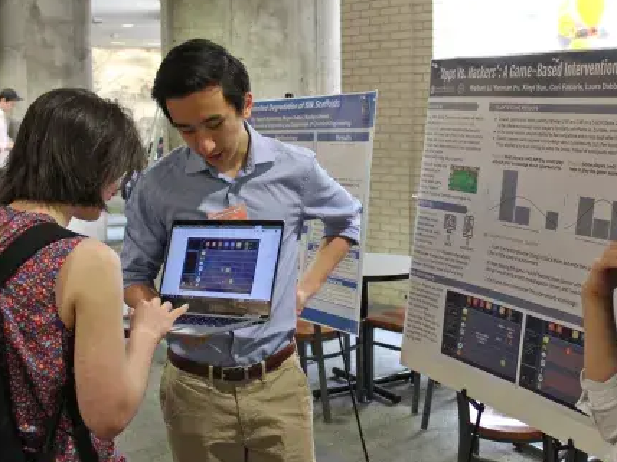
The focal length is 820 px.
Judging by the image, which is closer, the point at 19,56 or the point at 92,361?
the point at 92,361

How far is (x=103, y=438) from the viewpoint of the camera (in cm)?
140

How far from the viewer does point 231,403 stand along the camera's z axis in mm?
1985

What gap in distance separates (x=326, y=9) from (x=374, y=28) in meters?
1.32

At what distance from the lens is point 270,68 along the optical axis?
26.2 feet

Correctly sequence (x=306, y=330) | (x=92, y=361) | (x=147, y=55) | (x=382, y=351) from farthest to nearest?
(x=147, y=55), (x=382, y=351), (x=306, y=330), (x=92, y=361)

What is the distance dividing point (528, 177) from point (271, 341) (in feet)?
2.62

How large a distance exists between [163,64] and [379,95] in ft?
17.1

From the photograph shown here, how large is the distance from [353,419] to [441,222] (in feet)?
7.93

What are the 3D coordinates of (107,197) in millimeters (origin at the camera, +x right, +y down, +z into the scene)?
(-355, -59, 1479)

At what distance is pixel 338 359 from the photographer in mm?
5691

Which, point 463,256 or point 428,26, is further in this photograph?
point 428,26

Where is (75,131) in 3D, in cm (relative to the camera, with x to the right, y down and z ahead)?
(-39, -17, 142)

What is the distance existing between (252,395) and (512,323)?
72 centimetres

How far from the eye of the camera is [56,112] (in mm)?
1419

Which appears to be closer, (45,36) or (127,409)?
(127,409)

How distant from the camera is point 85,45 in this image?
13997mm

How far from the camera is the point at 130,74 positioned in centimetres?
2511

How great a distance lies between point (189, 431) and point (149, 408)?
299cm

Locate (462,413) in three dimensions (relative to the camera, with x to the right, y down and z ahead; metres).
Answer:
(0.51, 0.61, 2.70)

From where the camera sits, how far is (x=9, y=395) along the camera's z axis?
1314 millimetres

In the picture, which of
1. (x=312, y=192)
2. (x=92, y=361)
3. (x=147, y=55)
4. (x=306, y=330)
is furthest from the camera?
(x=147, y=55)

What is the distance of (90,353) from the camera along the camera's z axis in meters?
1.31
